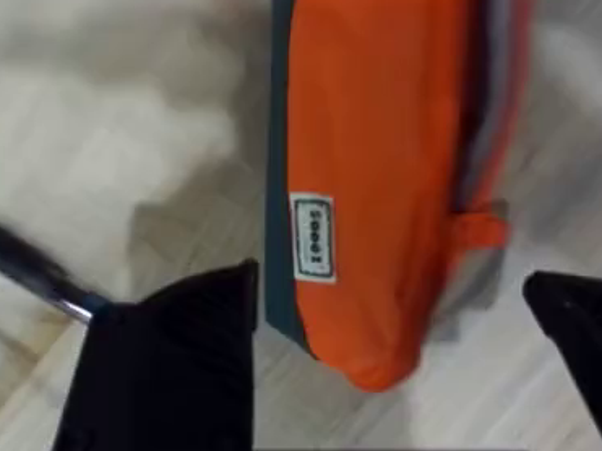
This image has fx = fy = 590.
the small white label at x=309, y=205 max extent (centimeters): 3.7
